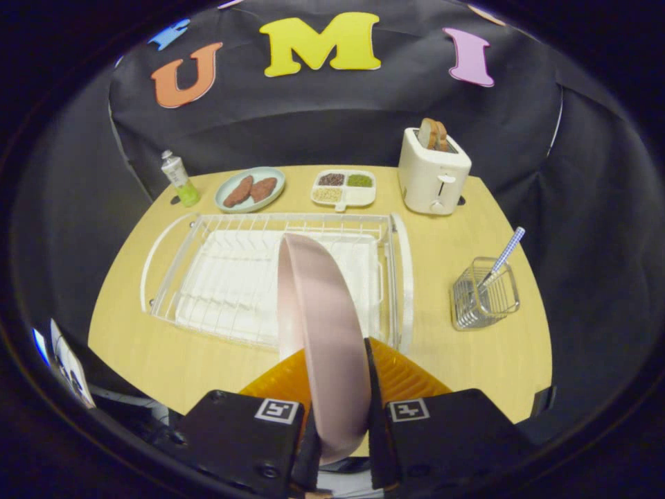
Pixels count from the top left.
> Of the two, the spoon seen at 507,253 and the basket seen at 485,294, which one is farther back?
basket
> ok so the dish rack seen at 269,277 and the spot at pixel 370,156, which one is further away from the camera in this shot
spot at pixel 370,156
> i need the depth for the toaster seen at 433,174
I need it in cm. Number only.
39.9
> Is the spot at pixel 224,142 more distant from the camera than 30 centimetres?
Yes
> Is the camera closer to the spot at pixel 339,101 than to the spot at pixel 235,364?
No
